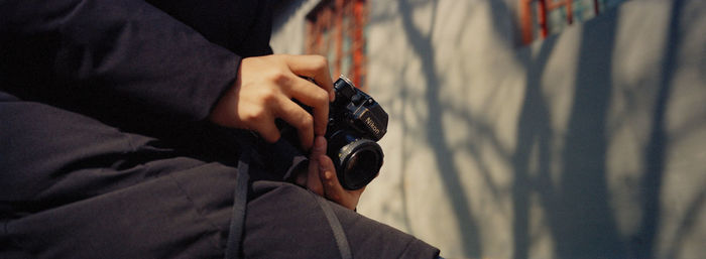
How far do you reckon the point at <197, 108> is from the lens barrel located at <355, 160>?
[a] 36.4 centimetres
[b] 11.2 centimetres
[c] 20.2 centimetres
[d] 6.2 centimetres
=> [c]
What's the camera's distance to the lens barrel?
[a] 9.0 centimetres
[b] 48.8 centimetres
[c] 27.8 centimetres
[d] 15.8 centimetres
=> [b]
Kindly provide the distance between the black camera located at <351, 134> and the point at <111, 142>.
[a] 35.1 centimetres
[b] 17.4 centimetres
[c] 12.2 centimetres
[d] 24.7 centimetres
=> [d]
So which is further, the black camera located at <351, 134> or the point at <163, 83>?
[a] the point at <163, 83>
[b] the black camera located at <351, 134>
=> [b]
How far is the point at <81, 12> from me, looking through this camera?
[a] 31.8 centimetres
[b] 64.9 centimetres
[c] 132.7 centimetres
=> [a]
